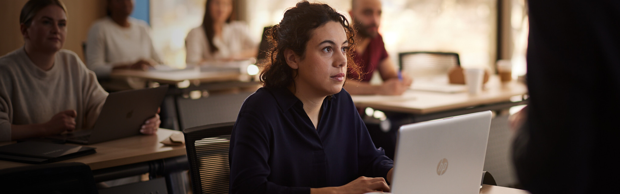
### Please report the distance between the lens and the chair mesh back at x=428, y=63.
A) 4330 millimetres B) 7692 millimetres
A) 4330 millimetres

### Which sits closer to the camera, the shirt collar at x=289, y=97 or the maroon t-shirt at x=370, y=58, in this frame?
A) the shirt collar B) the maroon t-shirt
A) the shirt collar

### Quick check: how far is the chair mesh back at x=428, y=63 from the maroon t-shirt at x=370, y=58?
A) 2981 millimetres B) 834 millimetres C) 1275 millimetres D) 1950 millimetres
B) 834 millimetres

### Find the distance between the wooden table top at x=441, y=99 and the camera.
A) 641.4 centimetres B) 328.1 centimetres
B) 328.1 centimetres

